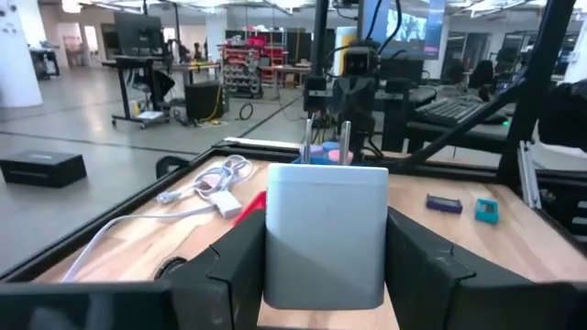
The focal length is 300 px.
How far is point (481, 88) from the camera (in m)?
3.947
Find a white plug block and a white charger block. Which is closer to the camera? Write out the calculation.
White plug block: pixel (229, 206), depth ≈ 52.0 cm
White charger block: pixel (326, 200), depth ≈ 9.0 cm
Depths: 9.0 < 52.0
Answer: white charger block
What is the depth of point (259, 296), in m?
0.087
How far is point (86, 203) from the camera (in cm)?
224.7
